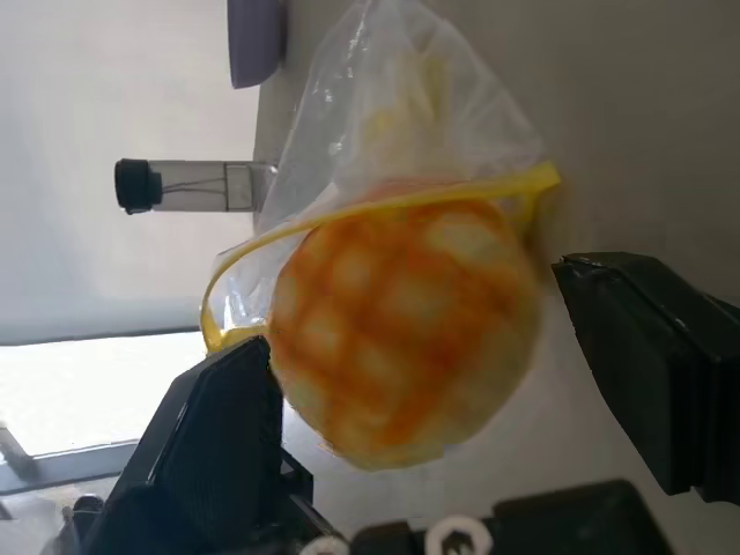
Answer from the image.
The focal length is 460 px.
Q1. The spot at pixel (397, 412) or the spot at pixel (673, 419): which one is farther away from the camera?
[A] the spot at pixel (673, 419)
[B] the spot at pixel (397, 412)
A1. B

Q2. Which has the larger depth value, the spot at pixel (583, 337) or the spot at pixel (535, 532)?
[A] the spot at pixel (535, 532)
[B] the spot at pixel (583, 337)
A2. B

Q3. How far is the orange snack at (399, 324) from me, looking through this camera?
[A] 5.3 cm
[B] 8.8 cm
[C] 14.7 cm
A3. B

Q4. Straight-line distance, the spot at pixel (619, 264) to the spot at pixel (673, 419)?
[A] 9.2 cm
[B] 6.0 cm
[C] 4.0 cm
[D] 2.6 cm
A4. D

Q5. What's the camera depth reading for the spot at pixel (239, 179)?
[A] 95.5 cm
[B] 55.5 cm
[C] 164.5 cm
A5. B

